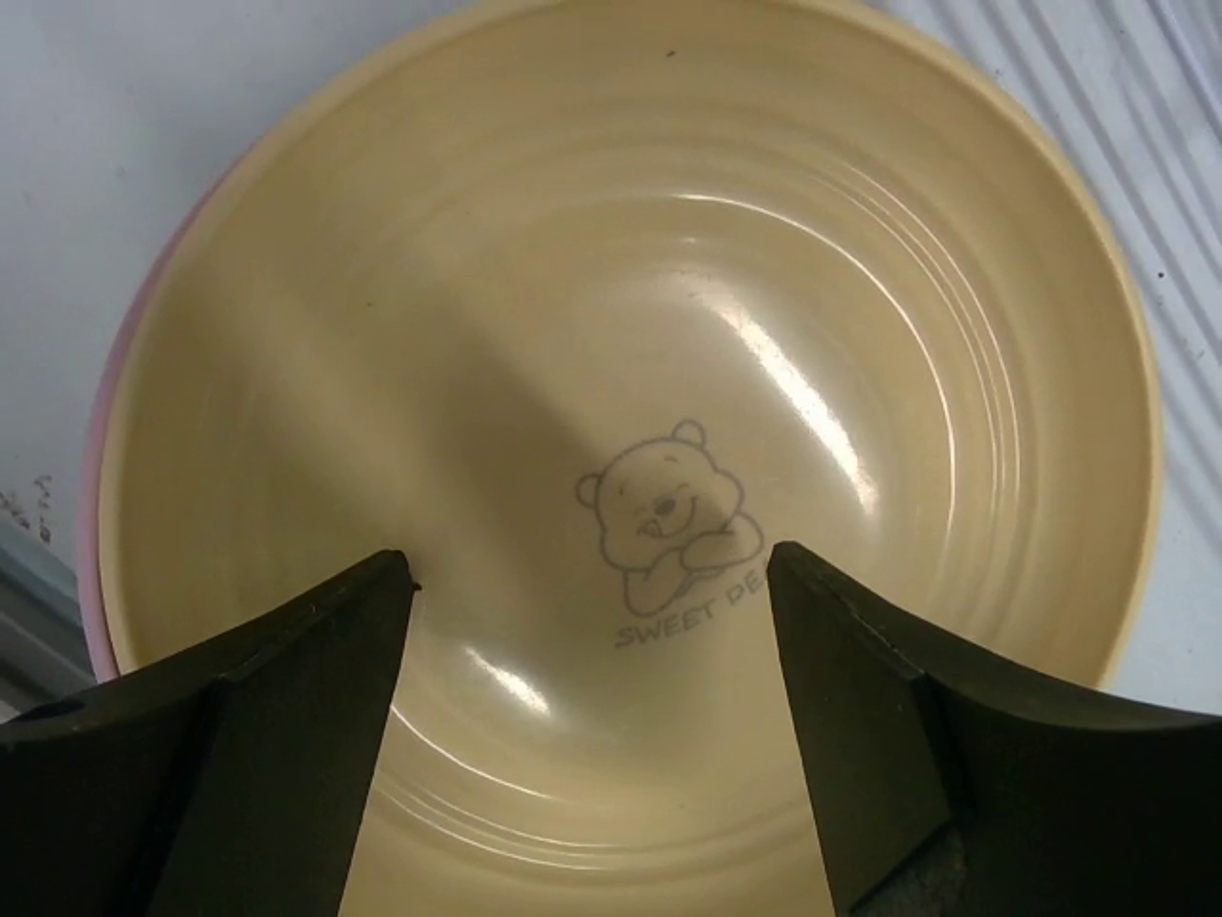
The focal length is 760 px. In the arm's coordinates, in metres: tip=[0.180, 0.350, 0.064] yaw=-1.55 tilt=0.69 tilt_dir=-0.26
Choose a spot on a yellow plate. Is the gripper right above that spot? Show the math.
Yellow plate: at (631, 287)
Spot straight below the gripper: (571, 532)
Error right in the image ≈ 0.014 m
Error up in the image ≈ 0.053 m
Image right, in the arm's axes = (cos(yaw), sin(yaw)) = (cos(-1.55), sin(-1.55)) = (0.021, -1.000)
Image up, in the arm's axes = (-sin(yaw), cos(yaw)) = (1.000, 0.021)
Move = error right × image right + error up × image up = 0.014 × (0.021, -1.000) + 0.053 × (1.000, 0.021) = (0.053, -0.013) m
New position = tip + move = (0.180, 0.350) + (0.053, -0.013) = (0.233, 0.337) m
Distance to move = √(0.053² + (-0.013)²) = 0.055 m
Lined up (within 0.02 m)? 0.055 ≥ 0.02, so no
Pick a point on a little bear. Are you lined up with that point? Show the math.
Little bear: at (667, 501)
Spot straight below the gripper: (571, 532)
Error right in the image ≈ 0.022 m
Error up in the image ≈ 0.006 m
Image right, in the arm's axes = (cos(yaw), sin(yaw)) = (cos(-1.55), sin(-1.55)) = (0.021, -1.000)
Image up, in the arm's axes = (-sin(yaw), cos(yaw)) = (1.000, 0.021)
Move = error right × image right + error up × image up = 0.022 × (0.021, -1.000) + 0.006 × (1.000, 0.021) = (0.006, -0.022) m
New position = tip + move = (0.180, 0.350) + (0.006, -0.022) = (0.186, 0.328) m
Distance to move = √(0.006² + (-0.022)²) = 0.023 m
Lined up (within 0.02 m)? 0.023 ≥ 0.02, so no
